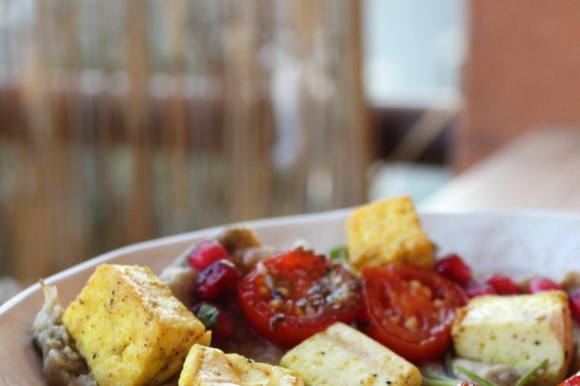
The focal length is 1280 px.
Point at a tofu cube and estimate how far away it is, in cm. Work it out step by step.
Position in the image: (130, 329)
Opposite edges: (83, 288), (178, 369)
Apparent size = √((178 − 83)² + (369 − 288)²) = 125 px
Physical size ≈ 2.9 cm
Depth = focal length × physical size ÷ apparent size = 1280 × 2.9 ÷ 125 = 29.7 cm
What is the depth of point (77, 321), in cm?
30.9
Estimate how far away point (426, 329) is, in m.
0.35
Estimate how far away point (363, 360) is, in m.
0.31
